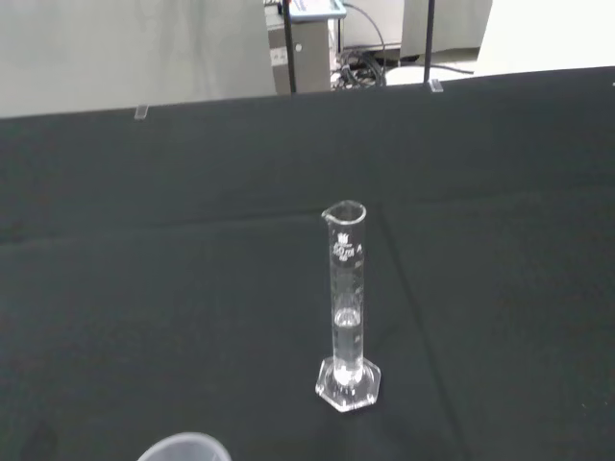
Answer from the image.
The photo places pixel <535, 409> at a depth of 515 millimetres.
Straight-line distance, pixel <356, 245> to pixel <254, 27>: 1782 millimetres.
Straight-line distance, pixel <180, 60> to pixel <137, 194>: 1331 millimetres.
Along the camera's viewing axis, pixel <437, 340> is 579 millimetres out.
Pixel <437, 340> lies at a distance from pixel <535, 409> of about 106 millimetres.
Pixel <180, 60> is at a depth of 2000 millimetres.
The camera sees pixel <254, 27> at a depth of 2040 millimetres.
